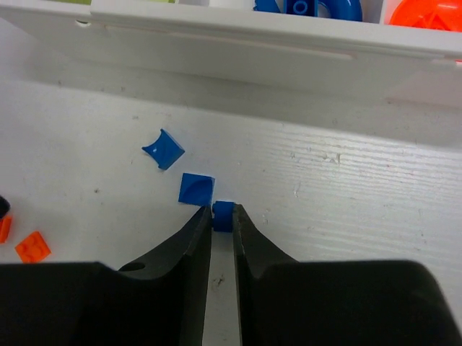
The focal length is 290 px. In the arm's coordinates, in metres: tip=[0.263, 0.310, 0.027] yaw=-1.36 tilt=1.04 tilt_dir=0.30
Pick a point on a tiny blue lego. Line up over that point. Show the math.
Tiny blue lego: at (222, 213)
Where the gripper would land: (223, 212)
Gap right in the picture ≈ 0.000 m
Gap up in the picture ≈ -0.001 m
Picture right, in the arm's axes = (cos(yaw), sin(yaw)) = (cos(-1.36), sin(-1.36)) = (0.209, -0.978)
Picture up, in the arm's axes = (-sin(yaw), cos(yaw)) = (0.978, 0.209)
Move = gap right × picture right + gap up × picture up = 0.000 × (0.209, -0.978) + (-0.001) × (0.978, 0.209) = (-0.001, 0.000) m
Target = tip + move = (0.263, 0.310) + (-0.001, 0.000) = (0.262, 0.310) m
Length of the move = √((-0.001)² + 0.000²) = 0.001 m
Lined up to begin with (within 0.02 m)? 0.001 < 0.02, so yes
